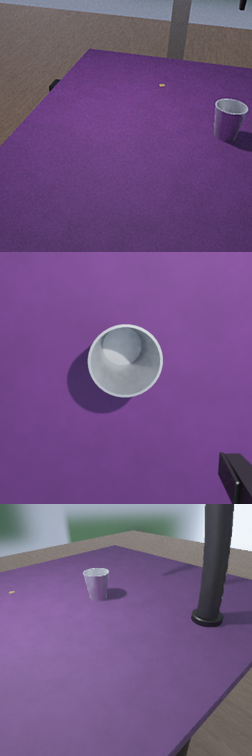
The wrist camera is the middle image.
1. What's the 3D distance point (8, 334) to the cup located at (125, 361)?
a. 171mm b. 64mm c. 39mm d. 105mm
a
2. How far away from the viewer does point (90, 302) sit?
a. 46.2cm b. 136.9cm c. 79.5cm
a
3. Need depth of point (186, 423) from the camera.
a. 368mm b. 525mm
b
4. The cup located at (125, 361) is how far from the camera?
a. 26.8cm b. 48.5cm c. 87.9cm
b
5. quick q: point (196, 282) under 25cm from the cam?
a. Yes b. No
b
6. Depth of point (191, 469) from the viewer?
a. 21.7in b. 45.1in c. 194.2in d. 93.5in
a
